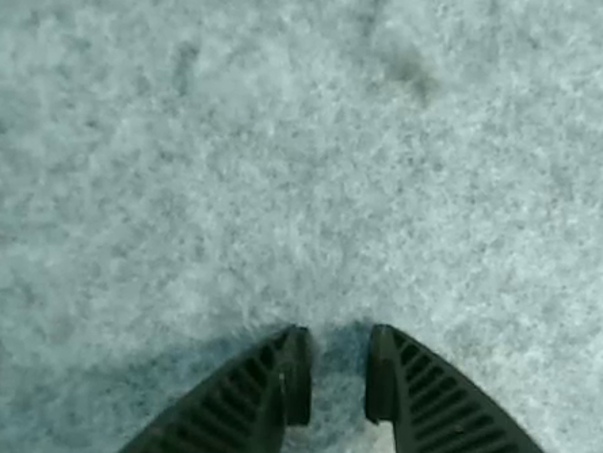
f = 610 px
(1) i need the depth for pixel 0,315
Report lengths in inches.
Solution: about 4.5 in
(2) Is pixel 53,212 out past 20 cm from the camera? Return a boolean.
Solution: false
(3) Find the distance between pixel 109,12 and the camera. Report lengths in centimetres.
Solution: about 11.6 cm
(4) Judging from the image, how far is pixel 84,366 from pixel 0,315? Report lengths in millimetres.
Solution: about 17 mm
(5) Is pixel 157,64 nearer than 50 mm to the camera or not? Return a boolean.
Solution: false
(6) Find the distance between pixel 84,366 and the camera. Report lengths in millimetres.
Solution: about 116 mm
